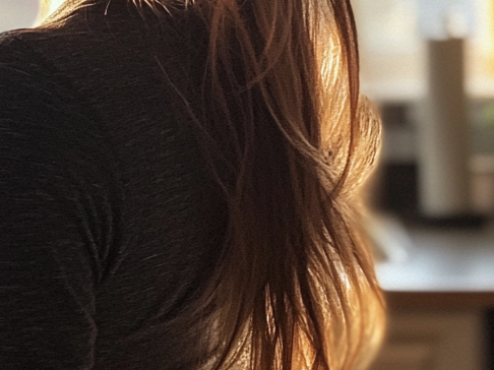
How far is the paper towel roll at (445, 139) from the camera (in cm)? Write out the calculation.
Edges: (445, 38), (445, 218)
Actual size ≈ 33.4 cm
Apparent size = 218 - 38 = 180 px
Focal length ≈ 1250 px
Distance from the camera = focal length * actual size / apparent size = 1250 * 33.4 / 180 = 231.9 cm
